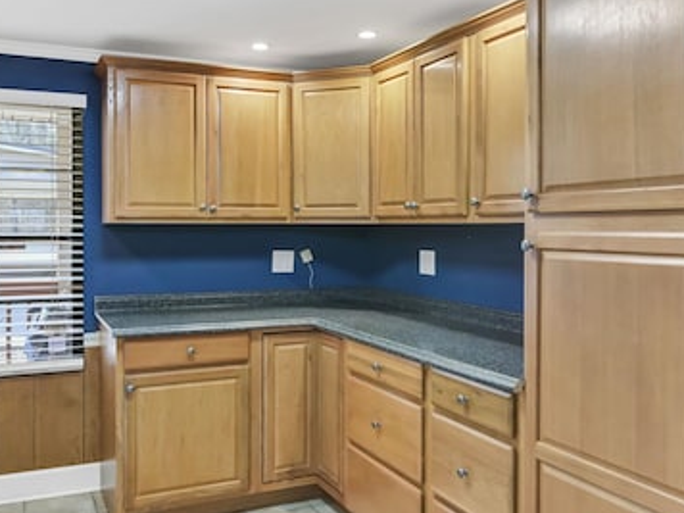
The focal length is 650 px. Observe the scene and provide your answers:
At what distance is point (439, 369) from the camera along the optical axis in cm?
234

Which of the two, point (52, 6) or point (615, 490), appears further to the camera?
point (52, 6)

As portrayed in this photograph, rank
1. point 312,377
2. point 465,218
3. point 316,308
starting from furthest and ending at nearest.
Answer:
point 316,308
point 312,377
point 465,218

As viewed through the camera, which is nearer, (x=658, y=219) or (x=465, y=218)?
(x=658, y=219)

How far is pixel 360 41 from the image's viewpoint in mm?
3316

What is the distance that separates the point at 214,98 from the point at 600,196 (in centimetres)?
224

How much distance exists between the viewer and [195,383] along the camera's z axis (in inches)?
118

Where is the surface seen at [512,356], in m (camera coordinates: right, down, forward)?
(0.60, 0.36, 2.39)

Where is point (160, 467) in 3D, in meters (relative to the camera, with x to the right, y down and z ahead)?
(-0.83, 0.97, 2.94)

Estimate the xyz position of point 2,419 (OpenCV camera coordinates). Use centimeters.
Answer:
(-173, 83, 322)

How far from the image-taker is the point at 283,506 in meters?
3.27

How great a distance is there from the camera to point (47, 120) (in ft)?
10.7

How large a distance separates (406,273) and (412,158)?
2.89 feet

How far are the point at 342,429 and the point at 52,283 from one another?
1670 mm

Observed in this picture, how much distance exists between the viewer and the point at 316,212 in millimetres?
3520

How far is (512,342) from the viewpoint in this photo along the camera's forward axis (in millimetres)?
2721

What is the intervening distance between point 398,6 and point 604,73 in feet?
4.41

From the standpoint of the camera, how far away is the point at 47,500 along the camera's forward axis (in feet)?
10.7

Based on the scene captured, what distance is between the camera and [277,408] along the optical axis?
318 centimetres

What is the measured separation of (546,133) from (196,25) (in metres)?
1.85

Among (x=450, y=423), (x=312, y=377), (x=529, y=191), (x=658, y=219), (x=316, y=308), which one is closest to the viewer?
(x=658, y=219)

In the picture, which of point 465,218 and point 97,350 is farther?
point 97,350

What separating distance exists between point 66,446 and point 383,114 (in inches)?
94.5
